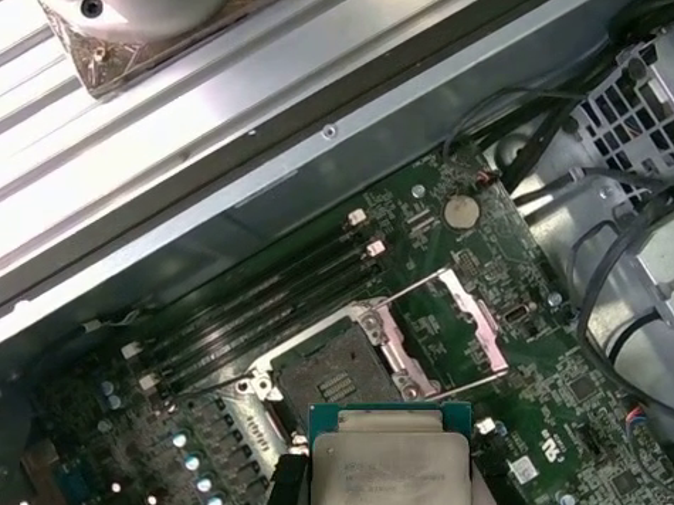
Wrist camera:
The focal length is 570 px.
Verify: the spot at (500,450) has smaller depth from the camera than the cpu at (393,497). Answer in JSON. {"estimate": false}
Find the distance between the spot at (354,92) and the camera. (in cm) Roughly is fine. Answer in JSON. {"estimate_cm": 18}
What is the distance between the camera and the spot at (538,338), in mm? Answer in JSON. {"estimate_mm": 320}
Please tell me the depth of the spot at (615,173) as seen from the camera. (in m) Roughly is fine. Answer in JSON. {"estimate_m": 0.32}
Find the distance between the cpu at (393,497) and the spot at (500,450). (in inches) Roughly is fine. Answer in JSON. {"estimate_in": 7}
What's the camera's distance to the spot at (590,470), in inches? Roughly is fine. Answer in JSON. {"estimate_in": 12}
